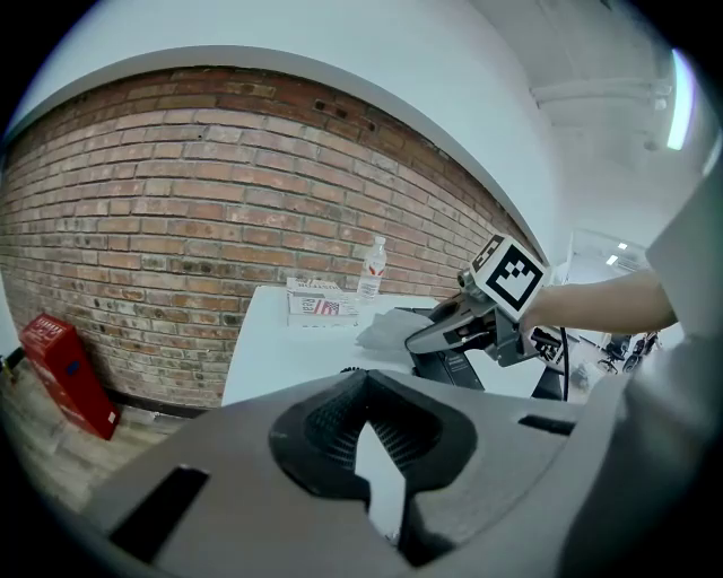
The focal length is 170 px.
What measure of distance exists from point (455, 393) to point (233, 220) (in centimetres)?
61.1

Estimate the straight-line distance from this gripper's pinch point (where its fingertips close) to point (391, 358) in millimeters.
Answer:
236

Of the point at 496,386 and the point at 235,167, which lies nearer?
the point at 496,386

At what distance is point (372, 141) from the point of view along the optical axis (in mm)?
502

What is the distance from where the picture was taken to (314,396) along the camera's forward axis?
0.227ft

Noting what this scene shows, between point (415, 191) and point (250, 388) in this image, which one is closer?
point (250, 388)

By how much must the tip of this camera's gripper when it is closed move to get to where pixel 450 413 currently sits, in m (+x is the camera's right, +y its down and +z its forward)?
(0.024, -0.007, -0.060)

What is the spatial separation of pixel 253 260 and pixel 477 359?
701 mm

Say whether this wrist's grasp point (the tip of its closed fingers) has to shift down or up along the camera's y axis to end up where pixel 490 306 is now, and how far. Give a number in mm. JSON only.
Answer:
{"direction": "up", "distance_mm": 34}

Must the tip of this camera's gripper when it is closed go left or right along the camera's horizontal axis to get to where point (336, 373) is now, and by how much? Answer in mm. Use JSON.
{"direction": "left", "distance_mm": 52}

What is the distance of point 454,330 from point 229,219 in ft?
2.008

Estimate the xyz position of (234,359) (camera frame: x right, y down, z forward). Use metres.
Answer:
(-0.200, 0.111, 0.216)

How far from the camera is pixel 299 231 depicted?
51.7 cm

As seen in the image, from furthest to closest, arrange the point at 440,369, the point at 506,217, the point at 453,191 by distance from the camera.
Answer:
the point at 506,217, the point at 453,191, the point at 440,369

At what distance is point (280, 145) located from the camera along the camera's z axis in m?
0.398

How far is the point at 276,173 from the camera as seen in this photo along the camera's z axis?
16.74 inches

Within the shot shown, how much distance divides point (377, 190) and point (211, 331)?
794 millimetres

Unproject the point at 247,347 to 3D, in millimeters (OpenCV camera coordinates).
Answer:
(-198, 102, 252)

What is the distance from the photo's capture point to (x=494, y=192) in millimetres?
759

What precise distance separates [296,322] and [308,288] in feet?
0.545

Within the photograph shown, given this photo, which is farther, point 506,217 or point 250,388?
point 506,217

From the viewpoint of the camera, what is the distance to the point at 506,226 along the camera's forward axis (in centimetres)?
104.8

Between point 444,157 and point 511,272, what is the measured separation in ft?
2.653

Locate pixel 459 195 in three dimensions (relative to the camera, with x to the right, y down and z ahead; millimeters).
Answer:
(493, -477, 750)

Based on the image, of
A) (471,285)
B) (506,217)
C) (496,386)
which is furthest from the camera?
(506,217)

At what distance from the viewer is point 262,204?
442mm

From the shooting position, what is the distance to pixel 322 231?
0.549 meters
